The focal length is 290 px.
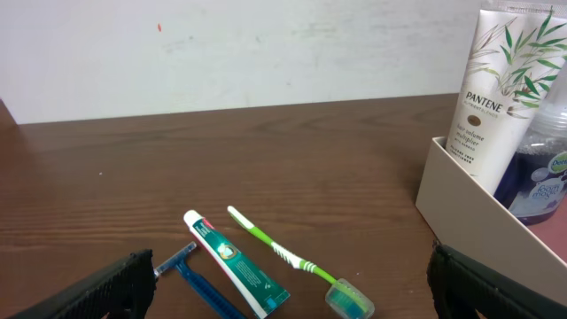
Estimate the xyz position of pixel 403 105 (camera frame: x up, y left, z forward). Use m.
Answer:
(0.111, -0.238, 0.576)

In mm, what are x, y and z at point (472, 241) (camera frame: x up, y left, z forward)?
(-67, -154, 233)

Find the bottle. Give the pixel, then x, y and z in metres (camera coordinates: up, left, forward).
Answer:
[540, 173], at (-0.012, -0.231, 0.257)

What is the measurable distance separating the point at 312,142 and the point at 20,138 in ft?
1.851

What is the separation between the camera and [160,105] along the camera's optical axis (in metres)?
0.599

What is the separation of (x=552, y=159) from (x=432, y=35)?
1.234 ft

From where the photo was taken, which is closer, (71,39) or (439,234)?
(439,234)

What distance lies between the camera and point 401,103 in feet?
1.918

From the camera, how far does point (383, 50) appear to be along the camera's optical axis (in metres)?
0.553

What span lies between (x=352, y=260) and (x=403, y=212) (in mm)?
96

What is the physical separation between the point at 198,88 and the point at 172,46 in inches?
3.48

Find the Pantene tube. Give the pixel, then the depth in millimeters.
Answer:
(492, 97), 213 millimeters

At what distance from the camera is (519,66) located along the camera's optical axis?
19.8cm

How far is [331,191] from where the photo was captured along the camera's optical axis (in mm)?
372

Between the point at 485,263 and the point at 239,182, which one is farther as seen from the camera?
the point at 239,182

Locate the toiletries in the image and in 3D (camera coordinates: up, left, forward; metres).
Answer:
[236, 268], at (-0.101, 0.045, 0.268)

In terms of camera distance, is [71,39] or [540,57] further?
[71,39]

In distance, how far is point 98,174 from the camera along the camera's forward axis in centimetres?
43.7

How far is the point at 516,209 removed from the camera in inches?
10.97

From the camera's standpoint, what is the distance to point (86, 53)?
1.761 ft
